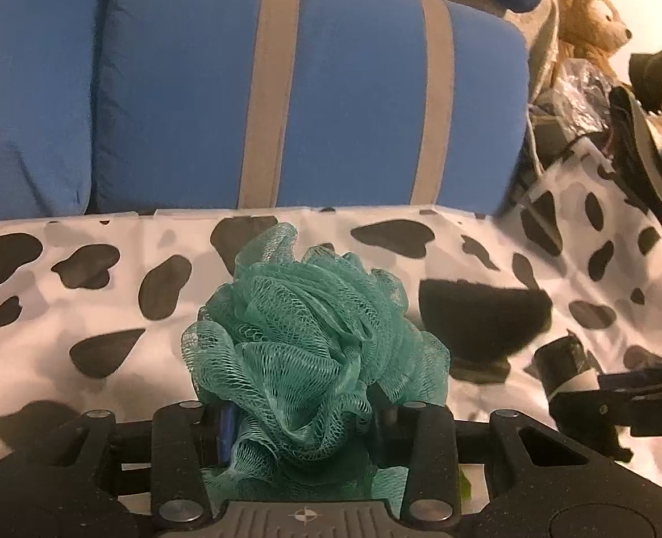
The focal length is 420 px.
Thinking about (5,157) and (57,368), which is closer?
(57,368)

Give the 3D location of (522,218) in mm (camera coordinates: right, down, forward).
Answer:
(289, -78, 589)

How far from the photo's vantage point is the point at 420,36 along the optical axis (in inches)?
18.42

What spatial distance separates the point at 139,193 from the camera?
430 millimetres

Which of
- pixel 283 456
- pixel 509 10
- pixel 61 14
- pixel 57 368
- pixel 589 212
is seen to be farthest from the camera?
pixel 509 10

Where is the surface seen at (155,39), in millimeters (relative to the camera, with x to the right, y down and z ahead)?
(-179, -243, 368)

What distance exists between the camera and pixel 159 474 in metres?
0.065

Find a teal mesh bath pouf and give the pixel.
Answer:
(314, 342)

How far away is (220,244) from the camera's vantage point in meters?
0.437

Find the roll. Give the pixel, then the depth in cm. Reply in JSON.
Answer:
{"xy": [570, 364], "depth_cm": 21.8}

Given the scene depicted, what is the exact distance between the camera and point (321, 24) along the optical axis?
42.2 centimetres

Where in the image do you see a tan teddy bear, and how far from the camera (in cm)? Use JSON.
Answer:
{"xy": [587, 29], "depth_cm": 70.4}

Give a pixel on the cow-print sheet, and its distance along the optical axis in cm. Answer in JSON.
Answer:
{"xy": [24, 307], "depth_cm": 28.5}

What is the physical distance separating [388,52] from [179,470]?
1.643 ft

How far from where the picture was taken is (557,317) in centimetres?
47.2

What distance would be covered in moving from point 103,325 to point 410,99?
42.2 centimetres

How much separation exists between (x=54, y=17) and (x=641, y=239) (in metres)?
0.780

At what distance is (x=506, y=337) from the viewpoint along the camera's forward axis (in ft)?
1.160

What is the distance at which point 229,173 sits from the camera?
1.470 ft

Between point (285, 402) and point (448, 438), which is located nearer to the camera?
point (448, 438)

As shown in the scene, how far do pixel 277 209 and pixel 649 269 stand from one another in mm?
505
